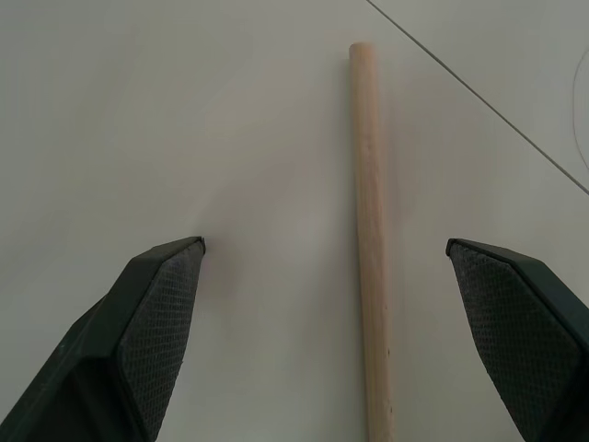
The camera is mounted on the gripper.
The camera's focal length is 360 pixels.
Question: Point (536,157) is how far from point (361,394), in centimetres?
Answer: 12.2 cm

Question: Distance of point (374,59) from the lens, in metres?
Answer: 0.133 m

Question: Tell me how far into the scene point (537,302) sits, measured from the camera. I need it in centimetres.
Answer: 6.4 cm

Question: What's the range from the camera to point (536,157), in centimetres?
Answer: 15.3 cm

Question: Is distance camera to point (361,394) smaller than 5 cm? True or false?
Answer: false

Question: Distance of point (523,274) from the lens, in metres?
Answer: 0.070 m

